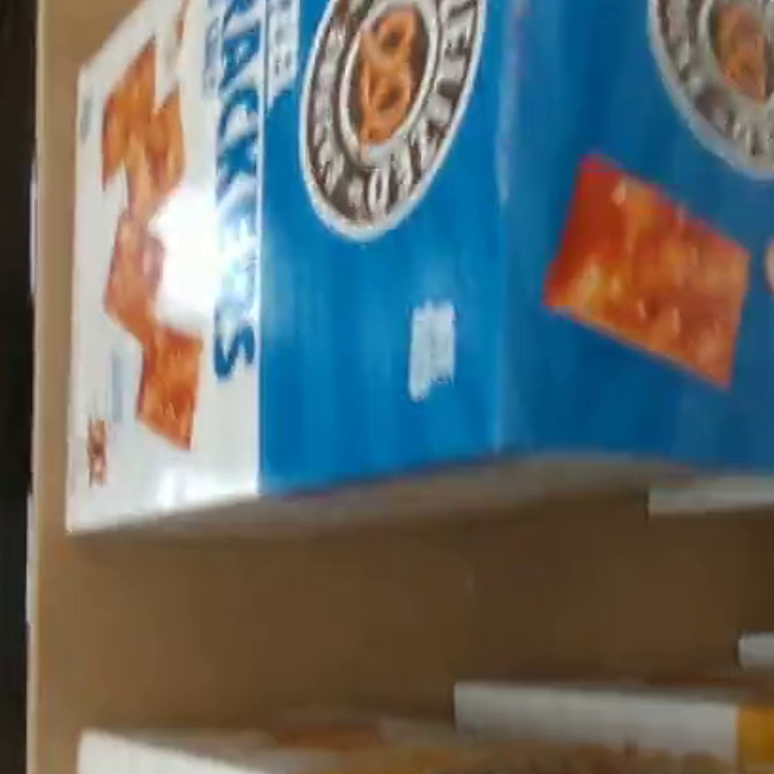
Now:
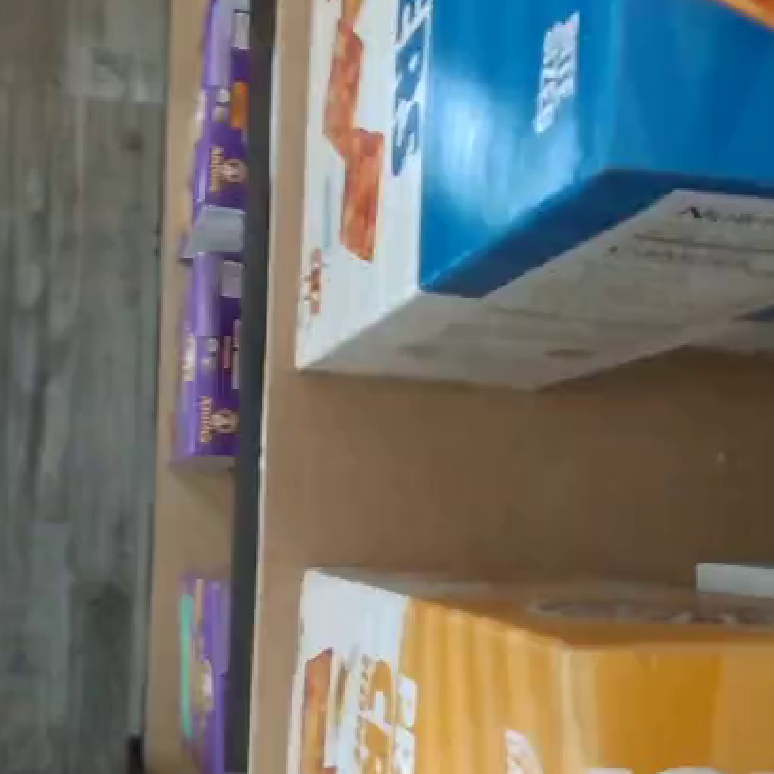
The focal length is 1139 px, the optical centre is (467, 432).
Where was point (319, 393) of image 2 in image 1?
[92, 556]
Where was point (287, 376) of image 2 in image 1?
[57, 543]
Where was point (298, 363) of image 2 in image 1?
[71, 528]
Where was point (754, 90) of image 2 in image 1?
[606, 386]
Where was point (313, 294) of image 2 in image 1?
[96, 464]
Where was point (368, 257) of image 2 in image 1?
[184, 445]
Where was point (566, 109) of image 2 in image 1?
[445, 387]
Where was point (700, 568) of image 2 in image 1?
[457, 690]
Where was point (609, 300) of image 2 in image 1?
[432, 499]
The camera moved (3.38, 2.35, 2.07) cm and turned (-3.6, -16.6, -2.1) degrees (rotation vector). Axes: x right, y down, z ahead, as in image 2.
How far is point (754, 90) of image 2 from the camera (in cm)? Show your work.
In image 1: (606, 386)
Lens distortion: small
Corrected for the turn = (606, 386) rotated by (3.6, 16.6, 2.1) degrees = (968, 319)
Disparity in y = 319 - 90 = 229 px
Pixels from centre = 319 - 432 = -113 px
Depth = (focal length * move down - pixels from centre * move ahead) / disparity = (1139 * 2.35 - (-113) * 2.07) / 229 = (2676.65 - (-233.91)) / 229 = 2910.56 / 229 = 12.7 cm
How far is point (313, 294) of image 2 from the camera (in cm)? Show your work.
In image 1: (96, 464)
Lens distortion: small
Corrected for the turn = (96, 464) rotated by (3.6, 16.6, 2.1) degrees = (439, 385)
Disparity in x = 439 - 313 = 126 px
Pixels from centre = 439 - 467 = -28 px
Depth = (focal length * move right - pixels from centre * move ahead) / disparity = (1139 * 3.38 - (-28) * 2.07) / 126 = (3849.82 - (-57.96)) / 126 = 3907.78 / 126 = 31.0 cm
